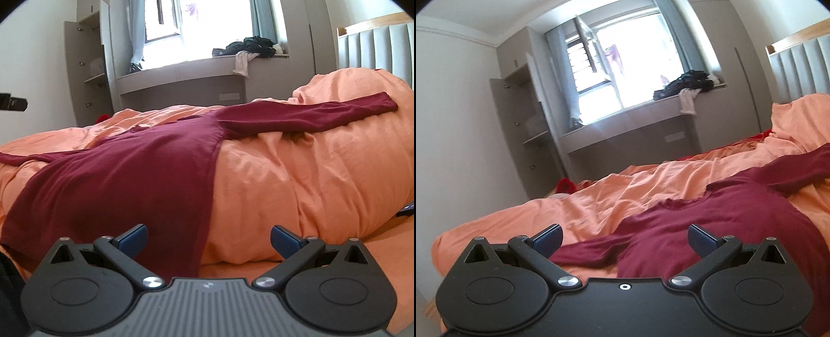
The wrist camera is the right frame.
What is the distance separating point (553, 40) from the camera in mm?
2004

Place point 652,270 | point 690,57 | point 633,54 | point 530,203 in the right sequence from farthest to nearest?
1. point 633,54
2. point 690,57
3. point 530,203
4. point 652,270

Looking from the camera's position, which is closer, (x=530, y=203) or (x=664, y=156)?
(x=530, y=203)

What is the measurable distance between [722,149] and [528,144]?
2.08m

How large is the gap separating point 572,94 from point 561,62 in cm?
50.6

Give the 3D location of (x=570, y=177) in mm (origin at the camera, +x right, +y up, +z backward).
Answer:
(-559, 14, -1935)

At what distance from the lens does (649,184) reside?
0.73m

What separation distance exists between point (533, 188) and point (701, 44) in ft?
8.45

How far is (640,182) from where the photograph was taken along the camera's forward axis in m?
0.77

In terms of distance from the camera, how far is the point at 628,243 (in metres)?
0.44

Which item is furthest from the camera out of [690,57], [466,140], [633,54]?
[633,54]

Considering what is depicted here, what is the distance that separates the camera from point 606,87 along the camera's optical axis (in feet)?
7.91

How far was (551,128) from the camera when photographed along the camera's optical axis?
179.7 centimetres

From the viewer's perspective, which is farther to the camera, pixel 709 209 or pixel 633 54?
pixel 633 54

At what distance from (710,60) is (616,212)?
2028 mm

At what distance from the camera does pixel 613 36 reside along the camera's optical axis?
2.27 metres

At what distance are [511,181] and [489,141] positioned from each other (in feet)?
1.56

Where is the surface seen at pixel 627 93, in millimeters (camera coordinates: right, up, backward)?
(32, 1175, -2491)

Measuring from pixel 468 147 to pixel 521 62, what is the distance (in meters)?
1.19

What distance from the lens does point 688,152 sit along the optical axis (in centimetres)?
236.0

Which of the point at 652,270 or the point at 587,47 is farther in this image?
the point at 587,47

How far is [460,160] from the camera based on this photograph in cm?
119.3

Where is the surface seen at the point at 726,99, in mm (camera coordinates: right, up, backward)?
(1028, 808, -1653)
